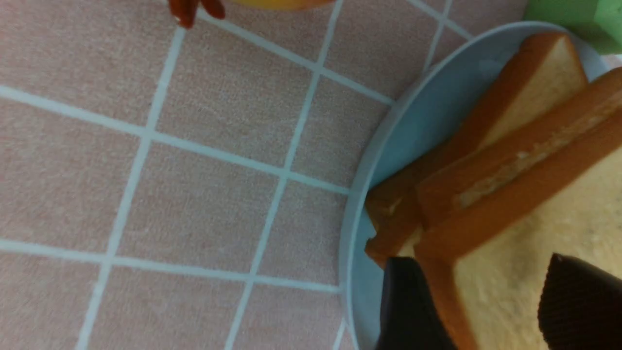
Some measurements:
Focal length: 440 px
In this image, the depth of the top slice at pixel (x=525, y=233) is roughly 13.0 cm.
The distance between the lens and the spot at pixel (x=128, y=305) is 14.8 cm.
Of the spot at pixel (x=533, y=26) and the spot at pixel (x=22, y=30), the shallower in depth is the spot at pixel (x=22, y=30).
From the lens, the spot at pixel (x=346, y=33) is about 16.7 cm away.
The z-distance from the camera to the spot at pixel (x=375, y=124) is 18.0 cm.
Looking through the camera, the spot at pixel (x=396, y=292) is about 9.7 cm away.
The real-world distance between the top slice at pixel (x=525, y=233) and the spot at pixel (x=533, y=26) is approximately 9.0 cm.
